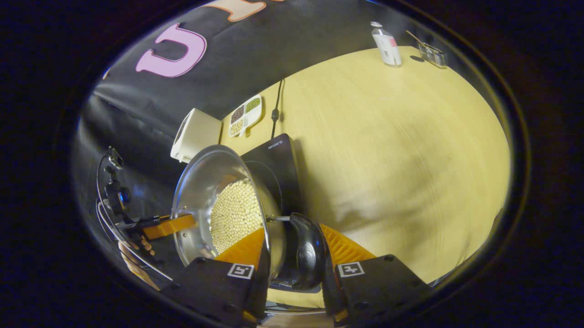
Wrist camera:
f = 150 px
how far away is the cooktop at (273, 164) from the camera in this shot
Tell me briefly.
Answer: The cooktop at (273, 164) sits 11.1 inches from the camera.
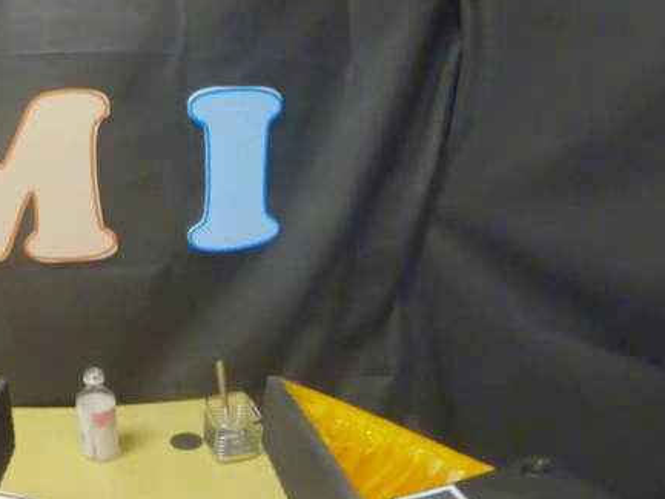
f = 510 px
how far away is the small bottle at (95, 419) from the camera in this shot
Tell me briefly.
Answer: The small bottle at (95, 419) sits 25.1 inches from the camera.
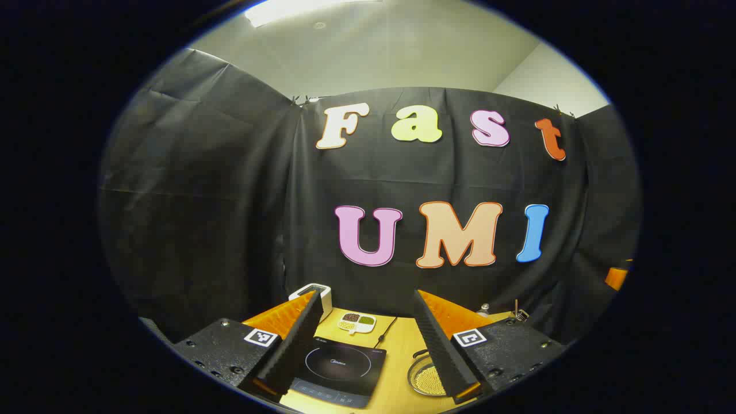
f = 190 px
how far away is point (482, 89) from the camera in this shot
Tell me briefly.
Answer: Point (482, 89) sits 25.9 inches from the camera.
